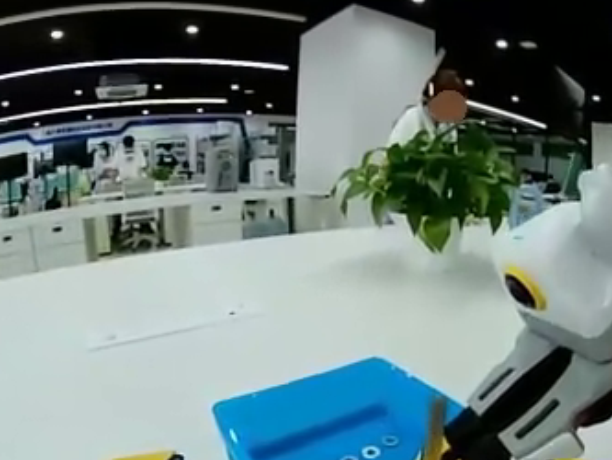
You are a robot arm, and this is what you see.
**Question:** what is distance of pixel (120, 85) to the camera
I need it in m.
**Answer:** about 4.911 m

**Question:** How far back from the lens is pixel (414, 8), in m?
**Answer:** about 3.262 m

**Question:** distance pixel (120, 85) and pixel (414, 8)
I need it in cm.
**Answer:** about 405.7 cm

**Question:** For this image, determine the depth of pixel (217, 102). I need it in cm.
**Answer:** about 536.0 cm

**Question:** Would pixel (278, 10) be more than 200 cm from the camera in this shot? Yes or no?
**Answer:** yes

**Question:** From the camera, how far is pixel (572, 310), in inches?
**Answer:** about 5.2 in

